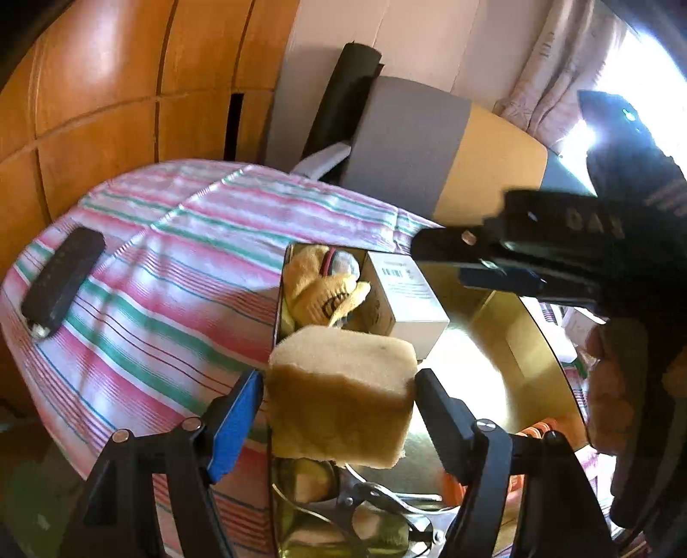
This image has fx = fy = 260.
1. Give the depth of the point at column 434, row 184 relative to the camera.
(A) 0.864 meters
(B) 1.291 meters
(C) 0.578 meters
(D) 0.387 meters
A
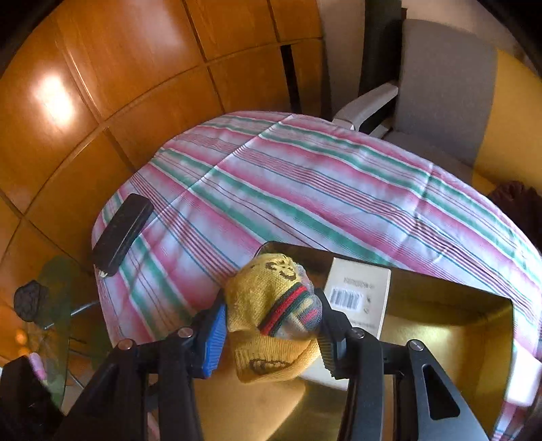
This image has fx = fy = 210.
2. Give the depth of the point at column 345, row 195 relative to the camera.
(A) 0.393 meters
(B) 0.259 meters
B
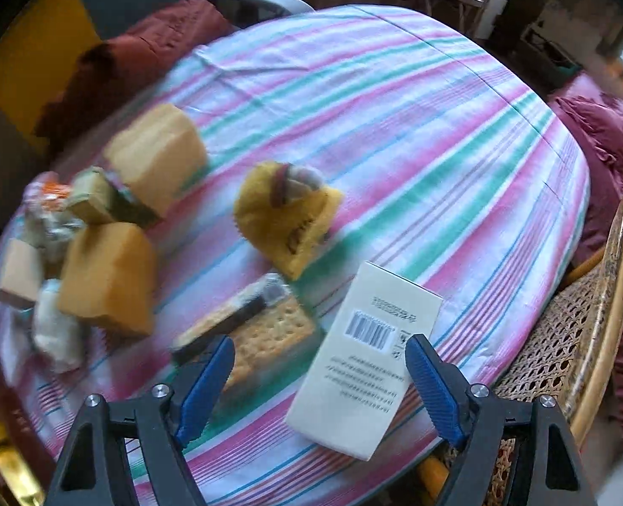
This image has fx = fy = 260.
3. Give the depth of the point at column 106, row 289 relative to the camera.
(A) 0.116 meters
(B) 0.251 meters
A
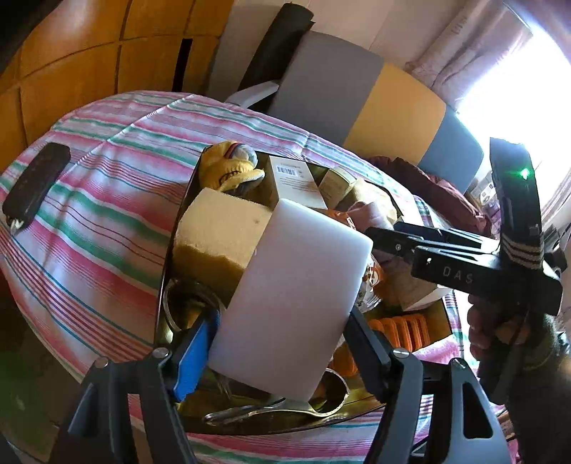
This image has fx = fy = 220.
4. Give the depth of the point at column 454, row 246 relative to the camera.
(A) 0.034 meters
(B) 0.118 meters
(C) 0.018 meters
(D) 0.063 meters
B
